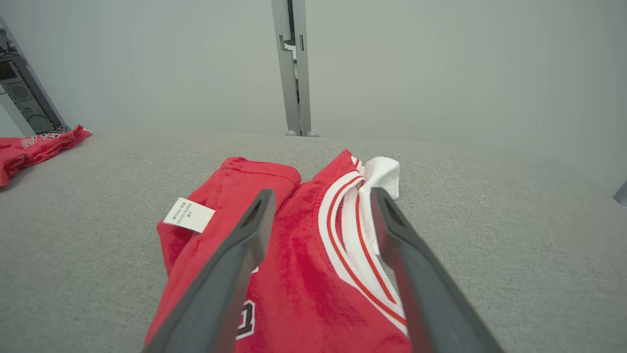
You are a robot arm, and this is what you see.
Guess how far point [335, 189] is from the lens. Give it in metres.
Roughly 0.247 metres from the viewpoint.
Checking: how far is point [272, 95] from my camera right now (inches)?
Roughly 27.9 inches.
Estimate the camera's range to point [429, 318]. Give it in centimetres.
It's about 5.8 centimetres away.
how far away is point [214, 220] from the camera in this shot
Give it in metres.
Maybe 0.202 metres.
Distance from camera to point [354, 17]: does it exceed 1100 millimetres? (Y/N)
N
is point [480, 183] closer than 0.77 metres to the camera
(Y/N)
Y
